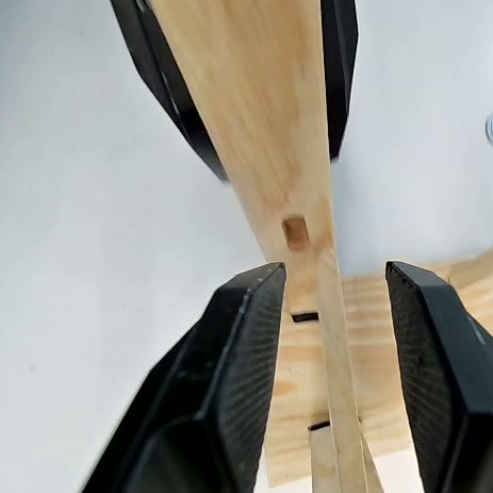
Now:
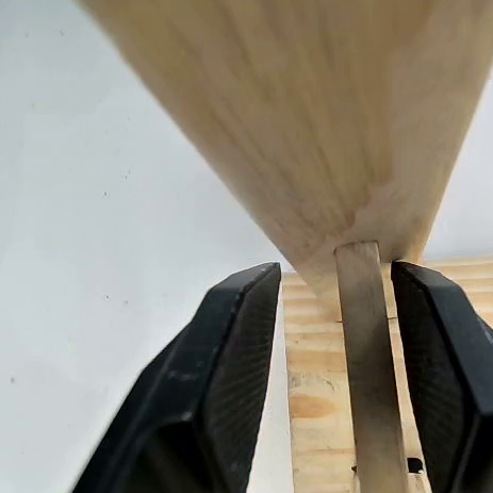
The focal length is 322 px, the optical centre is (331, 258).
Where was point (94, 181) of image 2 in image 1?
[116, 213]
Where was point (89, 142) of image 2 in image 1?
[115, 179]
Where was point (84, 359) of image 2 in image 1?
[91, 361]
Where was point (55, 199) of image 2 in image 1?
[80, 224]
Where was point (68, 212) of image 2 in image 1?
[90, 236]
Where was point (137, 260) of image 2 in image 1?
[147, 283]
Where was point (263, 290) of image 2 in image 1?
on the gripper
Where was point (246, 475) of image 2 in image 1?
on the gripper
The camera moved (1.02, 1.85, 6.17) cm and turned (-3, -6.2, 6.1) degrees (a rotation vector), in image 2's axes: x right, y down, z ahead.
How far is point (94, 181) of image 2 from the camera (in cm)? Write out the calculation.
In image 1: (116, 213)
Lens distortion: small
With the camera's turn undone = (116, 213) rotated by (3, 6.2, -6.1) degrees = (158, 219)
Shift in x = 158 - 94 = 64 px
Pixels from centre = 158 - 331 = -173 px
Depth = (focal length * move right - pixels from centre * move ahead) / shift = (322 * 1.02 - (-173) * 6.17) / 64 = (328.44 - (-1067.41)) / 64 = 1395.85 / 64 = 21.8 cm
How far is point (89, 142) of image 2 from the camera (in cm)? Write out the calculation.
In image 1: (115, 179)
Lens distortion: small
With the camera's turn undone = (115, 179) rotated by (3, 6.2, -6.1) degrees = (153, 187)
Shift in x = 153 - 89 = 64 px
Pixels from centre = 153 - 331 = -178 px
Depth = (focal length * move right - pixels from centre * move ahead) / shift = (322 * 1.02 - (-178) * 6.17) / 64 = (328.44 - (-1098.26)) / 64 = 1426.7 / 64 = 22.3 cm
